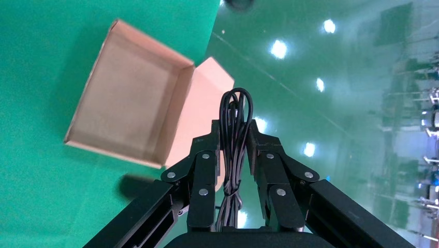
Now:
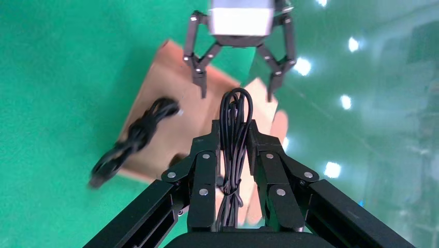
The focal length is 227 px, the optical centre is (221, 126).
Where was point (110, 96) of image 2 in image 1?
[61, 74]
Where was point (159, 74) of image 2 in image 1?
[113, 53]
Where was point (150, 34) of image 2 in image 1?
[102, 13]
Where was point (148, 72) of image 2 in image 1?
[101, 50]
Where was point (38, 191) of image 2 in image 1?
out of view
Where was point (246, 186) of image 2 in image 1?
hidden
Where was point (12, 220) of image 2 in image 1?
out of view
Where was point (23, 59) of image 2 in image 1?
out of view
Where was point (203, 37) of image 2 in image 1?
[159, 17]
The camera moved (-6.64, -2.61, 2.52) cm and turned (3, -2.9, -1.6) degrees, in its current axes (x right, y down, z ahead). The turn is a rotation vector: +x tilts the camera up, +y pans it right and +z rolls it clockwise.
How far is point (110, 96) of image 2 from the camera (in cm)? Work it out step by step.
In image 1: (61, 74)
Lens distortion: small
With the camera's turn undone = (61, 74) rotated by (-3, 2.9, 1.6) degrees = (80, 84)
Shift in x = 80 − 110 = -30 px
Pixels from centre = 80 − 221 = -141 px
Depth = (focal length × move right − pixels from centre × move ahead) ÷ shift = (227 × (-6.64) − (-141) × 2.52) ÷ (-30) = (-1507.28 − (-355.32)) ÷ (-30) = -1151.96 ÷ (-30) = 38.4 cm
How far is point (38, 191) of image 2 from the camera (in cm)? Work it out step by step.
In image 1: out of view, so can't triangulate
Depth by eye ≈ 32.4 cm
